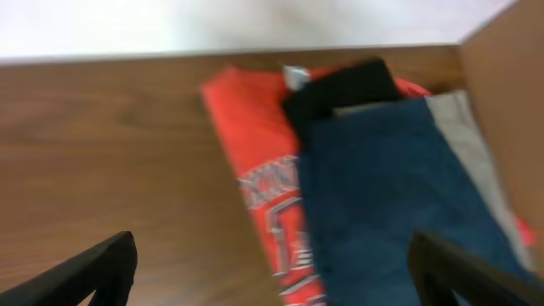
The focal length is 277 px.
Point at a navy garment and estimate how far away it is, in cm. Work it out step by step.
Location: (383, 187)
Edge pixels: (307, 226), (476, 188)
Apparent size = sqrt((476 - 307)^2 + (226 - 188)^2) = 173 px
Real size ≈ 23.0 cm
Depth = focal length * real size / apparent size = 277 * 23.0 / 173 = 36.8 cm
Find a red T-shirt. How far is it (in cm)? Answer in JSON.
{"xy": [256, 145], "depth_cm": 37.7}
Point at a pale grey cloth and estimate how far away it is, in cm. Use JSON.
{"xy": [476, 161], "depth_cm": 38.9}
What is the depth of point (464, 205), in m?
0.36
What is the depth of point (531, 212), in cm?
40.6
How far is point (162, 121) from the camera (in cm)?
37.8
